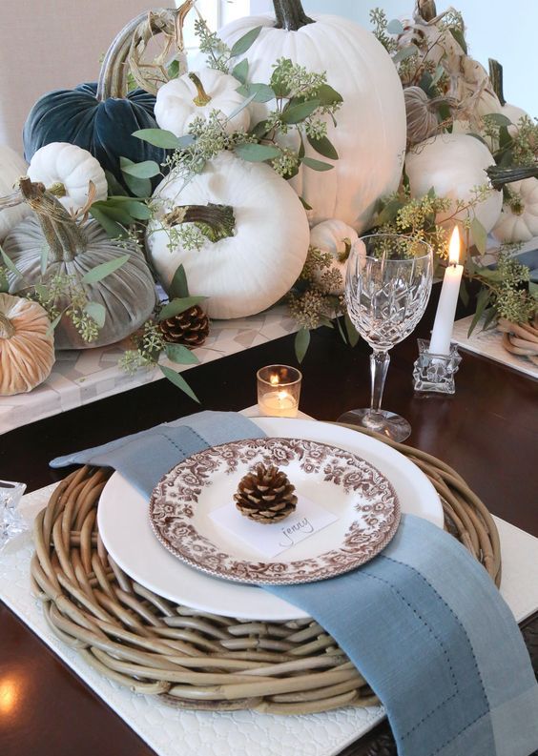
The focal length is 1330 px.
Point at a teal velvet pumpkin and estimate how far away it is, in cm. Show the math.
Position in the image: (101, 107)
Edge pixels: (29, 160), (175, 11)
Size in pixels = sqrt((175 - 29)^2 + (160 - 11)^2) = 209 px
True size: about 23.4 cm
Depth = focal length * true size / size in pixels = 1330 * 23.4 / 209 = 148.9 cm
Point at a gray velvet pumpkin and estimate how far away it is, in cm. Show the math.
Position in the image: (77, 261)
Edge pixels: (24, 221), (142, 322)
Size in pixels = sqrt((142 - 24)^2 + (322 - 221)^2) = 155 px
True size: about 15.8 cm
Depth = focal length * true size / size in pixels = 1330 * 15.8 / 155 = 135.6 cm
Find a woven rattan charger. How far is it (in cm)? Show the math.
Position in the image: (196, 636)
Edge pixels: (43, 609), (497, 582)
Size in pixels = sqrt((497 - 43)^2 + (609 - 582)^2) = 455 px
True size: about 34.0 cm
Depth = focal length * true size / size in pixels = 1330 * 34.0 / 455 = 99.4 cm
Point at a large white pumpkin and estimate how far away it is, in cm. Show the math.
Position in the image: (250, 244)
Edge pixels: (229, 153), (242, 316)
Size in pixels = sqrt((242 - 229)^2 + (316 - 153)^2) = 164 px
True size: about 17.4 cm
Depth = focal length * true size / size in pixels = 1330 * 17.4 / 164 = 141.1 cm
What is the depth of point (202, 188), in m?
1.39
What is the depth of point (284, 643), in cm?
98.7
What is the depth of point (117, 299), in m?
1.34
